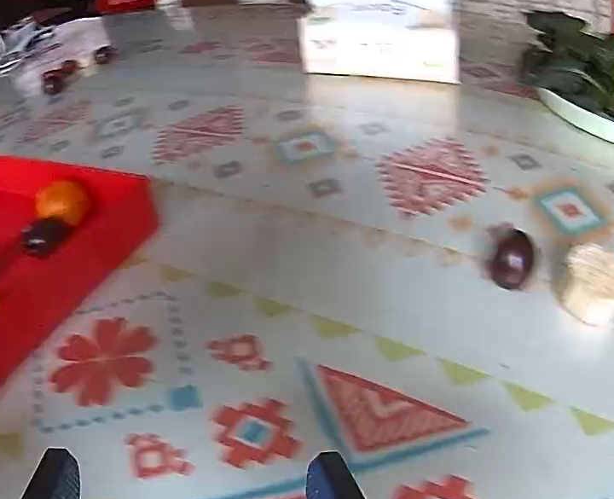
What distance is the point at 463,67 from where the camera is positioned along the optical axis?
481 millimetres

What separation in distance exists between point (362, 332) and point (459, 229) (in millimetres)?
94

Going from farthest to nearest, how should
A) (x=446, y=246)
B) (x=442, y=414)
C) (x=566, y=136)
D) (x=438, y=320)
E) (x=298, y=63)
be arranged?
1. (x=298, y=63)
2. (x=566, y=136)
3. (x=446, y=246)
4. (x=438, y=320)
5. (x=442, y=414)

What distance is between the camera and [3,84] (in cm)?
64.5

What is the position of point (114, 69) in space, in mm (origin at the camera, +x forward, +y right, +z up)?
(586, -223, 228)

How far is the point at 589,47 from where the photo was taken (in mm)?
366

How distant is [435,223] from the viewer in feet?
0.94

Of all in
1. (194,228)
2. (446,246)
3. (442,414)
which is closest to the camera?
(442,414)

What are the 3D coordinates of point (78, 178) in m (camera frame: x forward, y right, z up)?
(0.310, -0.144, 0.049)

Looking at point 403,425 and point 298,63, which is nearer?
point 403,425

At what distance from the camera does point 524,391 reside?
198 mm

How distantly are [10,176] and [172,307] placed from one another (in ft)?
0.67

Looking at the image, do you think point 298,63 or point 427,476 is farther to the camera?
point 298,63

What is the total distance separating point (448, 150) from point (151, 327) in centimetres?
23.2

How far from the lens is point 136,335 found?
236mm

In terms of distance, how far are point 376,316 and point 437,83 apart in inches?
11.48

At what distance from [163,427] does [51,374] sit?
69mm

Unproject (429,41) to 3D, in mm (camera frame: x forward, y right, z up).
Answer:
(420, 112, 179)

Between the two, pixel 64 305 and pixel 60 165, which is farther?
pixel 60 165

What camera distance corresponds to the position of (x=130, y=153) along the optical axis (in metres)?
0.39

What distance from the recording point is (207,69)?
528 millimetres

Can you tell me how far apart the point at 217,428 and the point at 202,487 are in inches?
1.04

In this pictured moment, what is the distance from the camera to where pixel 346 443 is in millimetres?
186
